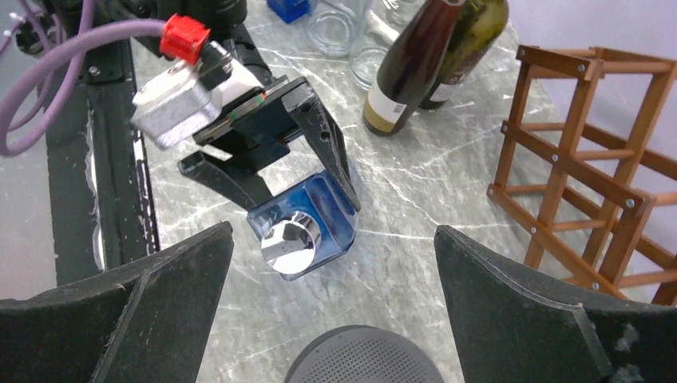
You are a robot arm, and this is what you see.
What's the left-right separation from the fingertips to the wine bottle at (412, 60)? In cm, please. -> 8.3 cm right
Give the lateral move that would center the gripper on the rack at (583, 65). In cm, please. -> 26.6 cm right
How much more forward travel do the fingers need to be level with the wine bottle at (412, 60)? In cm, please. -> approximately 29.5 cm
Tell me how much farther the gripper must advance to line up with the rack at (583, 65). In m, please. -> approximately 0.265 m
